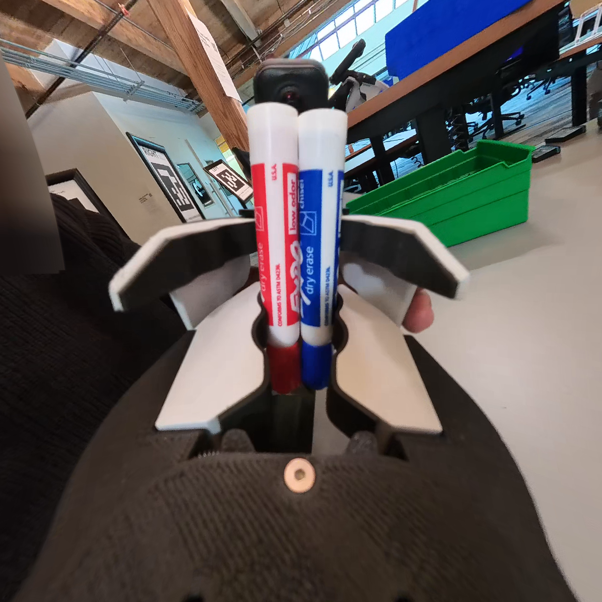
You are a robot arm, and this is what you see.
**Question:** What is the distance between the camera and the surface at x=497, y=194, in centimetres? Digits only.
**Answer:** 36.0

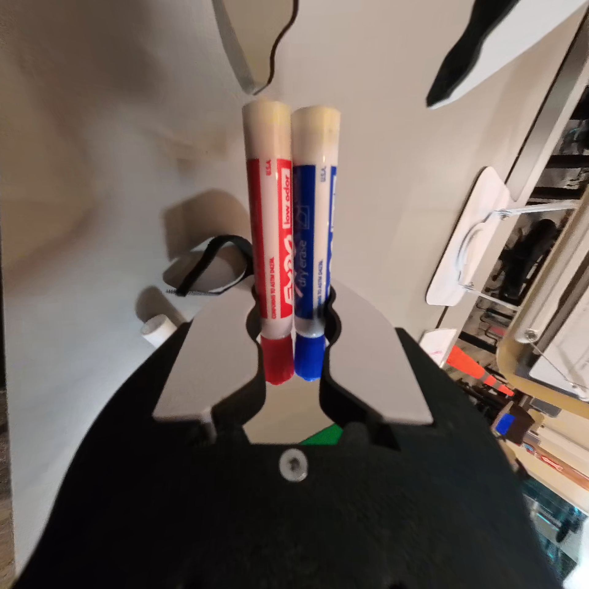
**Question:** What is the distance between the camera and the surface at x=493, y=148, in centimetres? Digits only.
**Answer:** 36.2

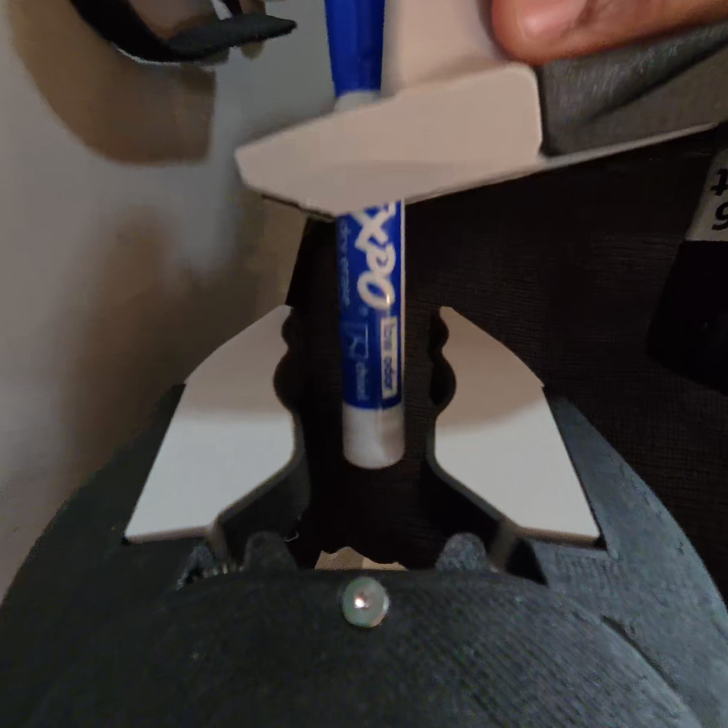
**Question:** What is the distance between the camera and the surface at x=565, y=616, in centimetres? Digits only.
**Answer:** 5.1

